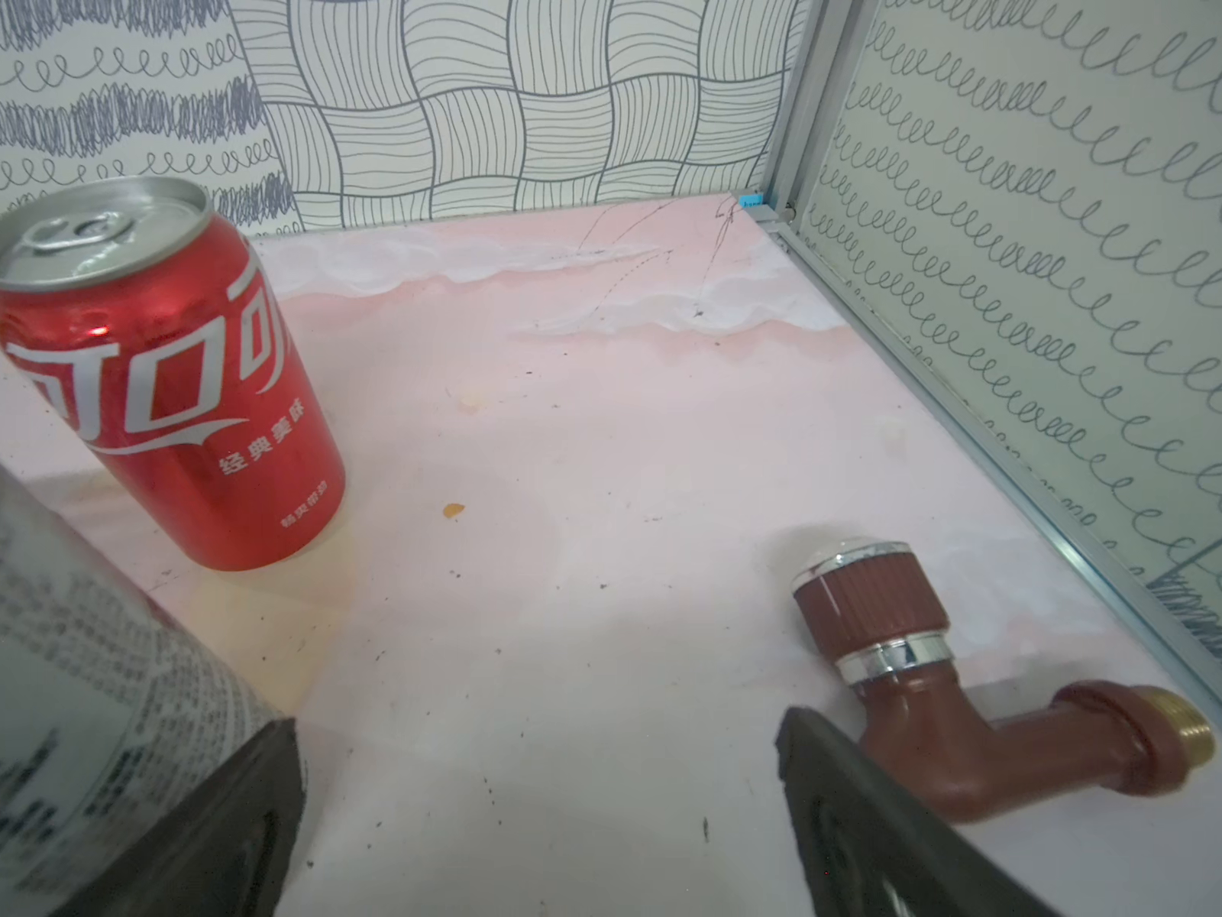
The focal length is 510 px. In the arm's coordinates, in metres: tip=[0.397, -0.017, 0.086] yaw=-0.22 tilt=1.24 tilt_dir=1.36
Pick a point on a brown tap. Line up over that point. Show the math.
Brown tap: at (1116, 737)
Where the gripper would land: (540, 829)
Offset right in the image ≈ 0.154 m
Offset up in the image ≈ 0.016 m
Image right, in the arm's axes = (cos(yaw), sin(yaw)) = (cos(-0.22), sin(-0.22)) = (0.976, -0.218)
Image up, in the arm's axes = (-sin(yaw), cos(yaw)) = (0.218, 0.976)
Move = offset right × image right + offset up × image up = 0.154 × (0.976, -0.218) + 0.016 × (0.218, 0.976) = (0.154, -0.018) m
Goal = tip + move = (0.397, -0.017) + (0.154, -0.018) = (0.551, -0.035) m
Distance to move = √(0.154² + (-0.018)²) = 0.155 m
Lined up already (within 0.02 m)? 0.155 ≥ 0.02, so no
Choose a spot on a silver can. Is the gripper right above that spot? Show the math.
Silver can: at (21, 711)
Where the gripper would land: (540, 829)
Offset right in the image ≈ -0.065 m
Offset up in the image ≈ -0.008 m (measured in the arm's xy plane; from this camera angle, the point appears above the landing spot)
Image right, in the arm's axes = (cos(yaw), sin(yaw)) = (cos(-0.22), sin(-0.22)) = (0.976, -0.218)
Image up, in the arm's axes = (-sin(yaw), cos(yaw)) = (0.218, 0.976)
Move = offset right × image right + offset up × image up = -0.065 × (0.976, -0.218) + (-0.008) × (0.218, 0.976) = (-0.065, 0.006) m
Goal = tip + move = (0.397, -0.017) + (-0.065, 0.006) = (0.332, -0.011) m
Distance to move = √((-0.065)² + 0.006²) = 0.065 m
Lined up (within 0.02 m)? 0.065 ≥ 0.02, so no
